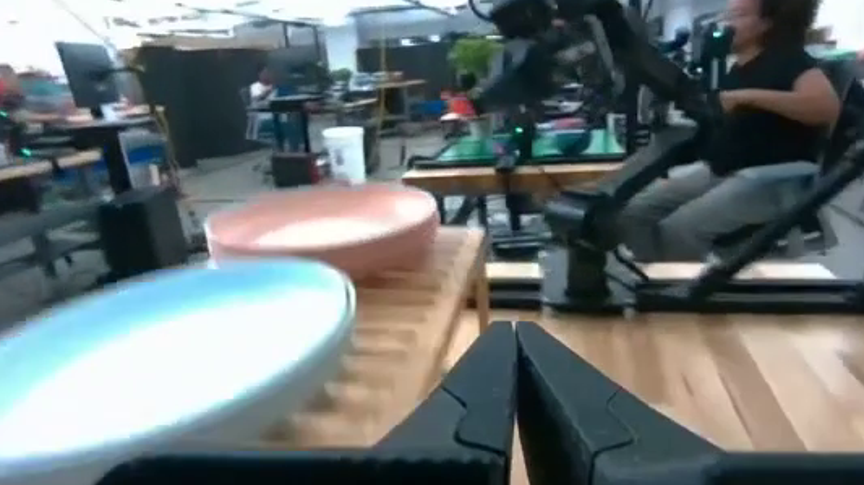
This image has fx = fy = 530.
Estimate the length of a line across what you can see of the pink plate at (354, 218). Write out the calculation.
Physical size ≈ 18.1 cm
Opposite edges: (209, 240), (437, 226)
Apparent size = √((437 − 209)² + (240 − 226)²) = 228 px
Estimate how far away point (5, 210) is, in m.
2.87
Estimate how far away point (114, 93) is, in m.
3.77
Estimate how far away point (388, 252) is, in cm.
39.9
